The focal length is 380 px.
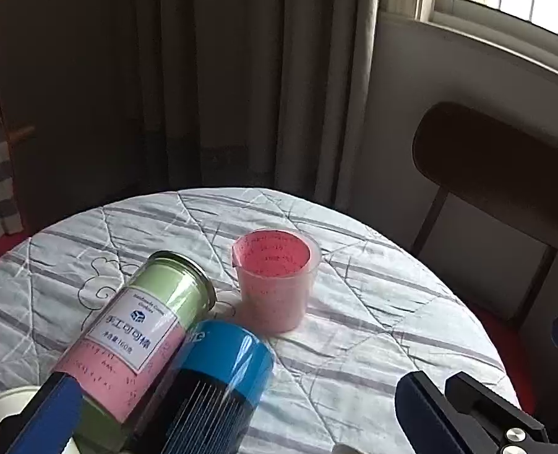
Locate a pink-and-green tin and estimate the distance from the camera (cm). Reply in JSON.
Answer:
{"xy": [132, 341], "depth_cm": 22.6}

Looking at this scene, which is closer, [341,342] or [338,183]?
[341,342]

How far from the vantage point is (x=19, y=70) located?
985 mm

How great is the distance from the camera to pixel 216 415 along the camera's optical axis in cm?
19.8

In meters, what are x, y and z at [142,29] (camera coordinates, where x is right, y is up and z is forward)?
(-0.401, 0.625, 1.016)

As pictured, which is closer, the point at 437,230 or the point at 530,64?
the point at 530,64

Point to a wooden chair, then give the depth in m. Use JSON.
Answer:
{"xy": [511, 186], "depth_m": 0.652}

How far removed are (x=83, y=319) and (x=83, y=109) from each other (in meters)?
1.226

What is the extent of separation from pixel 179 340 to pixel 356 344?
0.494 ft

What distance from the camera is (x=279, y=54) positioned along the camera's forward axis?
0.844 meters

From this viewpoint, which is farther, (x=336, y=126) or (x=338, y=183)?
(x=338, y=183)

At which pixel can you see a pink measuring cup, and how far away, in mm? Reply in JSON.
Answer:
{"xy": [274, 284], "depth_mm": 282}

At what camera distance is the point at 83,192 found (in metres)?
1.399

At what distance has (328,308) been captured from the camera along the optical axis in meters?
0.342

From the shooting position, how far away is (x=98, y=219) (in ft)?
1.391

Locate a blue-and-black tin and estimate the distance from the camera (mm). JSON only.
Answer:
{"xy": [206, 402], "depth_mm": 201}

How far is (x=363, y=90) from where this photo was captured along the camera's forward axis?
76.2 centimetres

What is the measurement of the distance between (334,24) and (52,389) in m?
0.794

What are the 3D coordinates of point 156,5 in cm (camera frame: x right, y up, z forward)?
(-34.1, 67.6, 96.3)

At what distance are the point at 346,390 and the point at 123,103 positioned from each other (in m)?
1.427

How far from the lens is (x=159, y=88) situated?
44.34 inches
